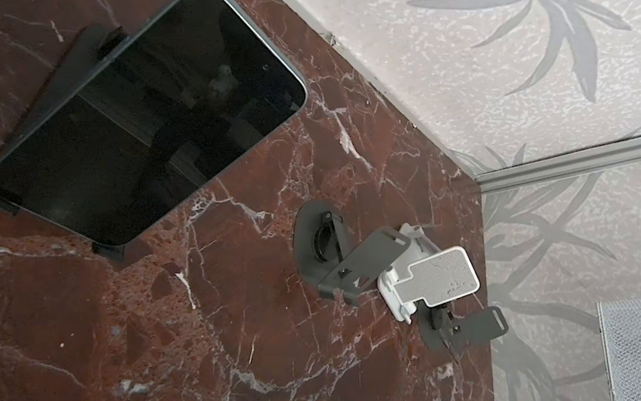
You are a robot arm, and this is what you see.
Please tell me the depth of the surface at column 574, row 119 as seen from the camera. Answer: 66.6 cm
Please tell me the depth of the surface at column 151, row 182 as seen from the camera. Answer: 24.8 cm
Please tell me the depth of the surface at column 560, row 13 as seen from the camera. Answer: 47.7 cm
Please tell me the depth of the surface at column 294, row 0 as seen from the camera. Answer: 50.4 cm
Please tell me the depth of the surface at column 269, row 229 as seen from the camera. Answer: 39.5 cm
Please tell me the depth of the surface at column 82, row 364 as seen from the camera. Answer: 27.5 cm
